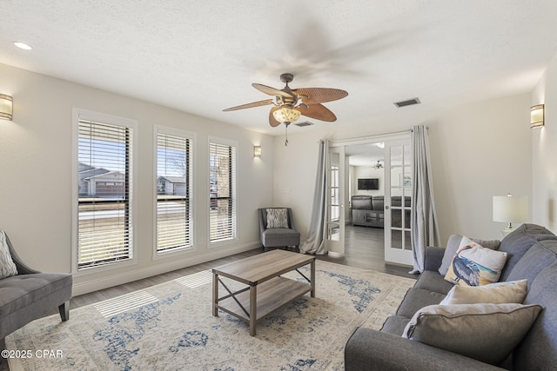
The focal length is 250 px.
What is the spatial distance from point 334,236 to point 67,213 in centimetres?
433

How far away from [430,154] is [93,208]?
5.00m

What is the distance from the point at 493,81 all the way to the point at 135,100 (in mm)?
4683

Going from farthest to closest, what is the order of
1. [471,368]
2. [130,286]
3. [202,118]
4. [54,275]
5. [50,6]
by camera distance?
[202,118] > [130,286] > [54,275] > [50,6] > [471,368]

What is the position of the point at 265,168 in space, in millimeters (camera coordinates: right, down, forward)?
(-293, -384, 5855)

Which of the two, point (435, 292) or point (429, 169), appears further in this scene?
point (429, 169)

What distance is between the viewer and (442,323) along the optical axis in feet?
3.35

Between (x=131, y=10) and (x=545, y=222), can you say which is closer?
(x=131, y=10)

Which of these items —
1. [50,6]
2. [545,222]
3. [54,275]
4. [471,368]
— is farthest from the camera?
[545,222]

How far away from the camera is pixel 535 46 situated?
7.48 ft

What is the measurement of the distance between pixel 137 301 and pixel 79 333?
67cm

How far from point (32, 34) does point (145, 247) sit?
107 inches

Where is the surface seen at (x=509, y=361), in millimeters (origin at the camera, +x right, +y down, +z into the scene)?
(1078, 824, 1175)

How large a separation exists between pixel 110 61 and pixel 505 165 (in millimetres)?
5075

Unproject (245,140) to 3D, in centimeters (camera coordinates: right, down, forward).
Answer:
(-70, -97, 538)

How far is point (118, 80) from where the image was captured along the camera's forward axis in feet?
9.84

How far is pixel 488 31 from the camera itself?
207 centimetres

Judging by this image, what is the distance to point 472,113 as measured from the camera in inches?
149

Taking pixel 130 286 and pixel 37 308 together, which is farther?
pixel 130 286

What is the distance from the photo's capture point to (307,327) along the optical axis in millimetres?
2348

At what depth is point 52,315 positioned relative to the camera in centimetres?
253

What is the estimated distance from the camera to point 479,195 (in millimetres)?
3725

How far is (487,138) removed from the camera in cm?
366
